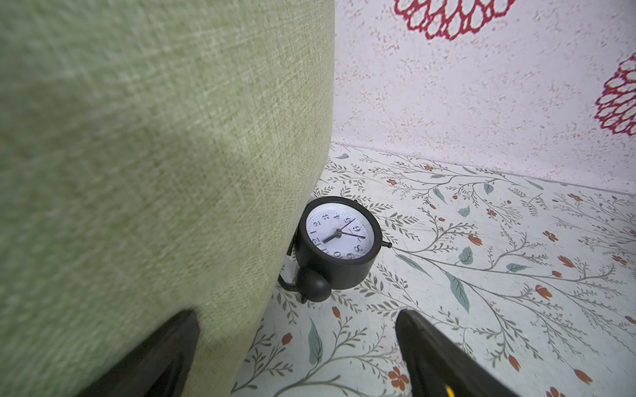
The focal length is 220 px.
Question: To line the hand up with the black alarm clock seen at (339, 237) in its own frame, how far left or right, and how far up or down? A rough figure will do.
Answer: Right by 38 millimeters; down by 50 millimeters

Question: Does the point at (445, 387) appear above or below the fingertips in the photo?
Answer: Below

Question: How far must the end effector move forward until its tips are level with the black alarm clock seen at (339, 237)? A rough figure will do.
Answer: 124 millimeters

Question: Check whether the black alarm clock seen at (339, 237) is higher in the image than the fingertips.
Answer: Yes

